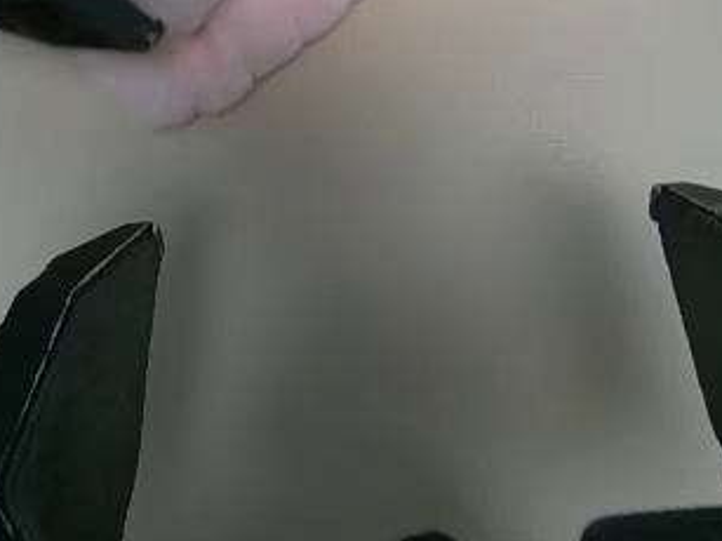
I want to know how far the surface at (647, 31) is from the camera. In mm, please.
Answer: 179 mm
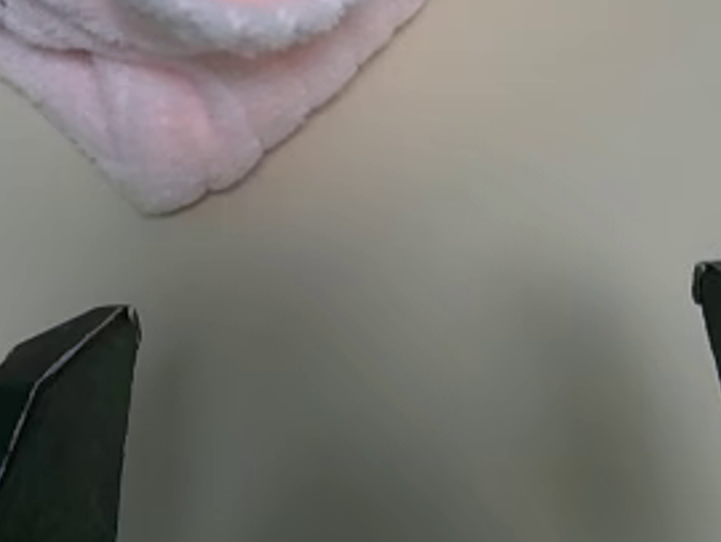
I want to know how far the surface at (335, 70) is from the camera. In mm, please.
Answer: 196 mm
